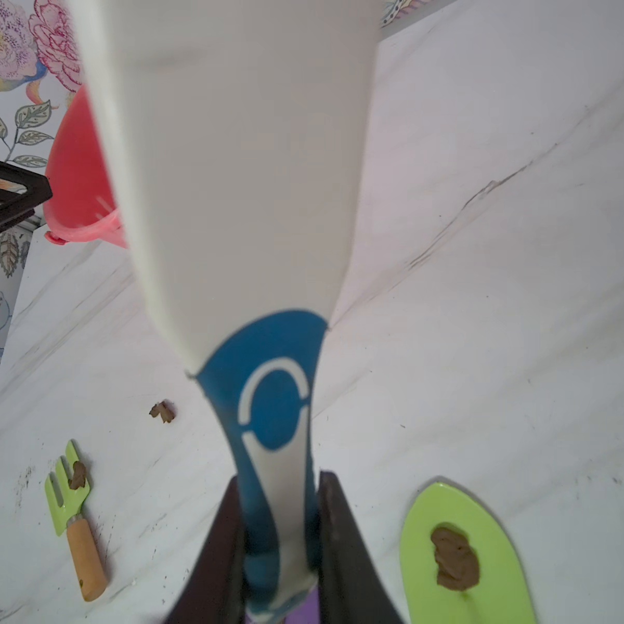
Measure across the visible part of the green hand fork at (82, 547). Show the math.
True span ~ 17.6 cm
Opposite edges: (59, 457), (95, 598)
Apparent span = sqrt((95 - 59)**2 + (598 - 457)**2) = 146 px
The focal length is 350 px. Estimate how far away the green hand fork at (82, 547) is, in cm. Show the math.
Distance = focal length * true span / apparent span = 350 * 17.6 / 146 = 42.2 cm
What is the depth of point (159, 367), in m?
0.436
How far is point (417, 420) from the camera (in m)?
0.274
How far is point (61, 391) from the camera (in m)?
0.528
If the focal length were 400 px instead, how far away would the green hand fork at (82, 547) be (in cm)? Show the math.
Distance = focal length * true span / apparent span = 400 * 17.6 / 146 = 48.2 cm
